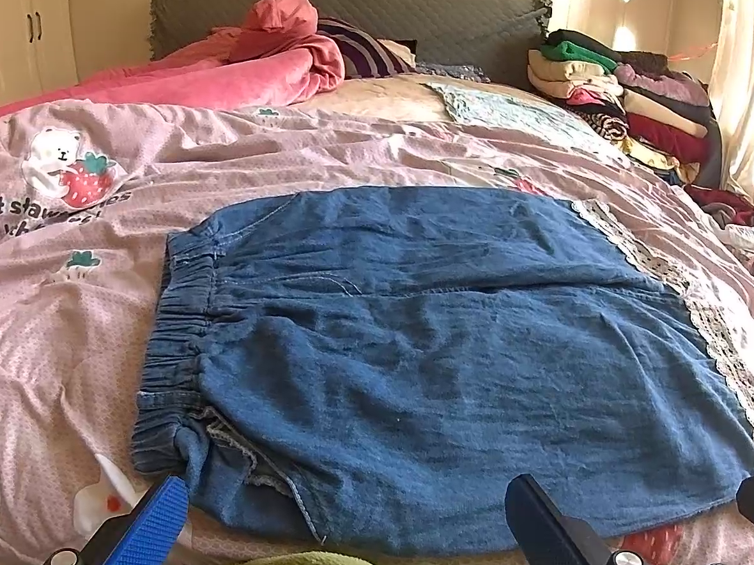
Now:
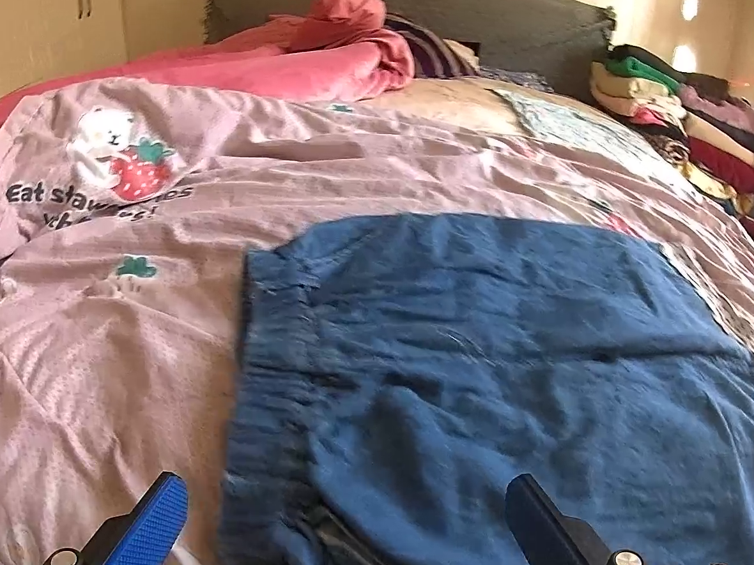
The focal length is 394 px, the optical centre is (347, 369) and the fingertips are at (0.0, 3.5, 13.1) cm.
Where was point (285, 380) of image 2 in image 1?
[188, 320]
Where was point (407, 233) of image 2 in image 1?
[303, 207]
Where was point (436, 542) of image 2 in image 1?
[304, 432]
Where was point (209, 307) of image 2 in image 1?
[138, 281]
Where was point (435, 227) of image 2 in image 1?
[330, 200]
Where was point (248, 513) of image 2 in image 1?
[153, 419]
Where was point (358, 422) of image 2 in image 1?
[242, 344]
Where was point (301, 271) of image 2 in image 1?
[211, 244]
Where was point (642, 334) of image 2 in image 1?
[526, 266]
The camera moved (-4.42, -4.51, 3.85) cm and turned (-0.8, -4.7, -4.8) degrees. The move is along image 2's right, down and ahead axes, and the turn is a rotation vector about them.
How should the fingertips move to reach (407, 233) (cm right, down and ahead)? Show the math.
Same point in image 1: (303, 207)
Lens distortion: too large to triangulate
Depth ~ 28.1 cm
Right of the camera ~ 4.5 cm
Down from the camera ~ -10.2 cm
Offset = (right, down, depth) - fingertips = (4.5, -10.2, 28.1) - (0.0, 3.5, 13.1) = (4.5, -13.7, 15.0) cm
Between the fingers? no
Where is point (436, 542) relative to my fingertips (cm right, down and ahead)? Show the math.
Same point in image 1: (304, 432)
Lens distortion: too large to triangulate
Depth ~ 14.7 cm
Right of the camera ~ 3.6 cm
Down from the camera ~ 7.1 cm
Offset = (right, down, depth) - fingertips = (3.6, 7.1, 14.7) - (0.0, 3.5, 13.1) = (3.6, 3.6, 1.6) cm
Between the fingers? no
